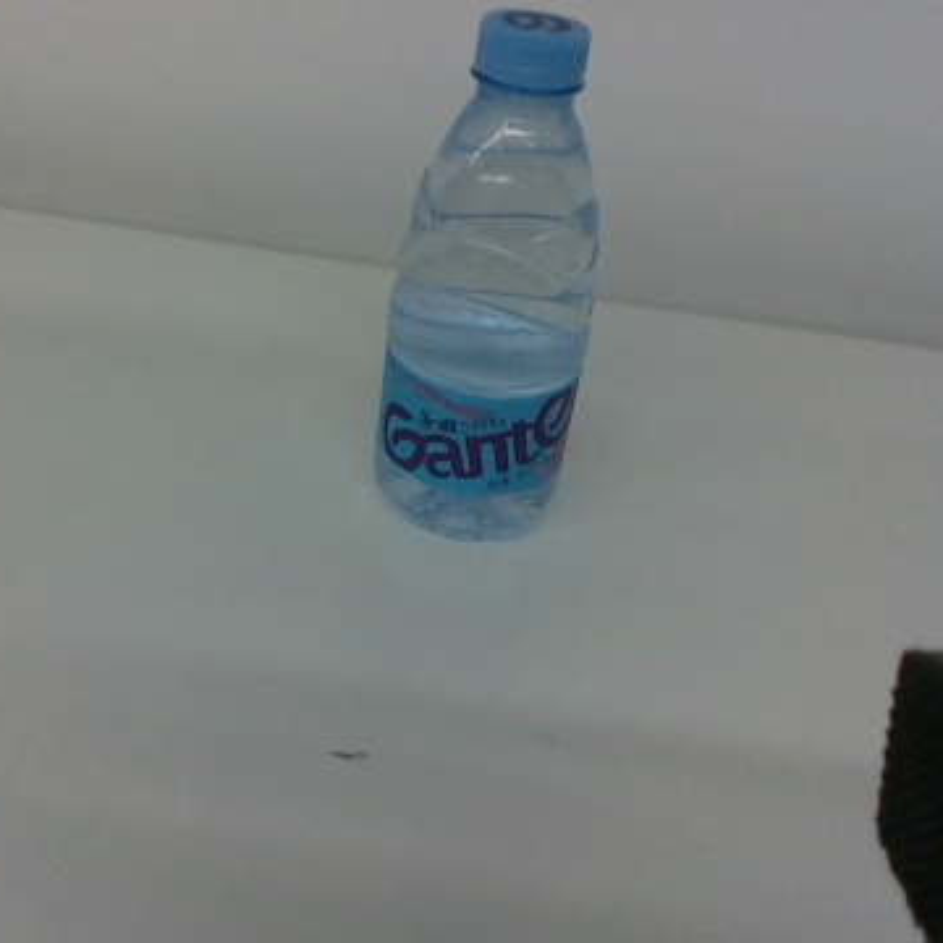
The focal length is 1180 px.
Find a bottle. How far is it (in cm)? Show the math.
Pixel: (491, 305)
Edge pixels: (400, 264), (590, 286)
Size in the image = √((590 − 400)² + (286 − 264)²) = 191 px
Actual size ≈ 5.7 cm
Depth = focal length × actual size / size in the image = 1180 × 5.7 / 191 = 35.2 cm
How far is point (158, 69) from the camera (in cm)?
58.7
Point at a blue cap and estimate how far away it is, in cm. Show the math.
Pixel: (530, 43)
Edge pixels: (477, 44), (586, 59)
Size in the image = √((586 − 477)² + (59 − 44)²) = 110 px
Actual size ≈ 2.9 cm
Depth = focal length × actual size / size in the image = 1180 × 2.9 / 110 = 31.1 cm
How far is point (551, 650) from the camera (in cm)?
35.8
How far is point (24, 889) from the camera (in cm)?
27.1
